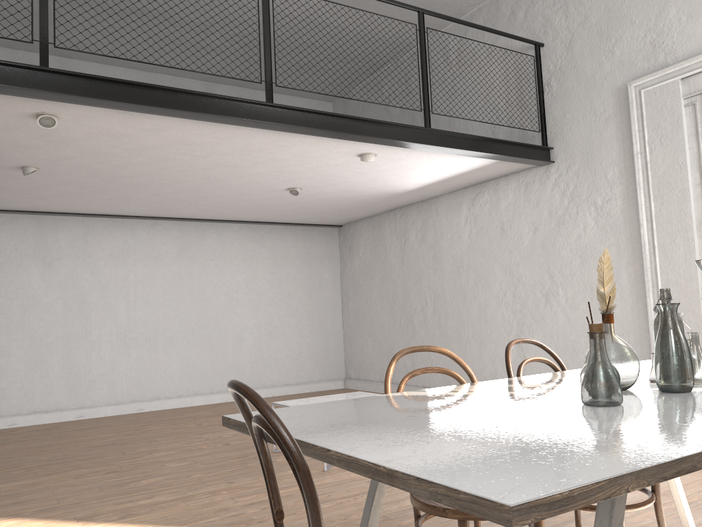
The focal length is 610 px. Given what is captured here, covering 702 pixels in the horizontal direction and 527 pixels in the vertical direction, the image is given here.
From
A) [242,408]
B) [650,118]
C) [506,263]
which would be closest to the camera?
[242,408]

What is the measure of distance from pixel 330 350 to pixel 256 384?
4.19 feet

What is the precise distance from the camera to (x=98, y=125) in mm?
4230

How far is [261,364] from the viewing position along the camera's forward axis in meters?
8.54

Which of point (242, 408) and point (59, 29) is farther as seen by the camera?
point (59, 29)

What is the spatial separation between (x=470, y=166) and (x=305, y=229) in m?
3.70

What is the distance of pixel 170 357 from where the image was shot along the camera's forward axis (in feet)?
25.9

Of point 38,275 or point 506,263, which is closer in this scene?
point 506,263

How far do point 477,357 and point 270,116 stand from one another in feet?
12.4

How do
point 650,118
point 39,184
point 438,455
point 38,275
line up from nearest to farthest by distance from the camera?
point 438,455 < point 650,118 < point 39,184 < point 38,275

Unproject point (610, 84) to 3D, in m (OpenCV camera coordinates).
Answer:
(2.30, -1.63, 5.40)

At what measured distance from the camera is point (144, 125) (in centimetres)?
429

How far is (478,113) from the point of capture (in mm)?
6811

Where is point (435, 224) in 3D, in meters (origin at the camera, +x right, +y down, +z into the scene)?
(1.03, -0.55, 7.43)

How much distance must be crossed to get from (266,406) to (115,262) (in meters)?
7.07

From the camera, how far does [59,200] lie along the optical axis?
654 centimetres

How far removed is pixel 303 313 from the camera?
8.96 meters

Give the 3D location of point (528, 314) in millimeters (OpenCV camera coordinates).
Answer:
(1809, 466, 6181)

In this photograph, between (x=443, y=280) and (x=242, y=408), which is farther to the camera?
(x=443, y=280)

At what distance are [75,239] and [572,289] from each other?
5.73m

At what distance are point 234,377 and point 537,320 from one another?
167 inches

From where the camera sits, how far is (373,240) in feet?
28.1

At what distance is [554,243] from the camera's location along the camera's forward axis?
5.92 meters
